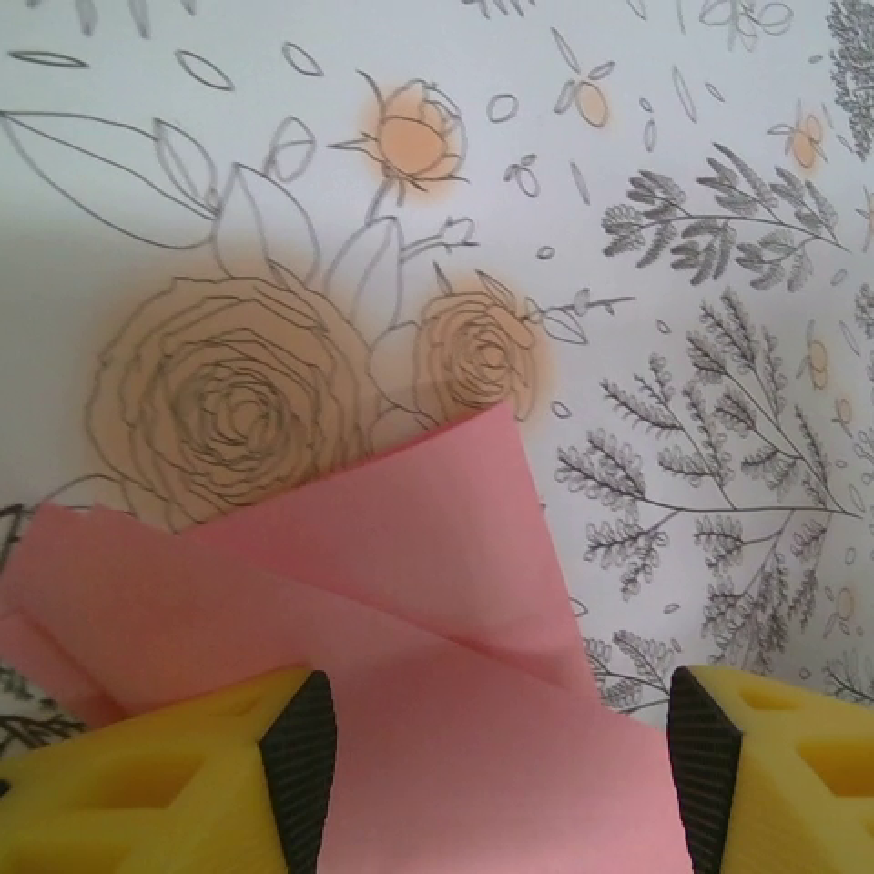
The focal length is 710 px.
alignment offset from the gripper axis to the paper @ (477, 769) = Left by 0.3 cm / down by 2.5 cm.
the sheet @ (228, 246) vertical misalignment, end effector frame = Up by 5.3 cm.
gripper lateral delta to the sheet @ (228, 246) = Left by 3.8 cm.
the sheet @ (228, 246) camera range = 9.7 cm.
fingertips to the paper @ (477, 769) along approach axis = 0.9 cm.
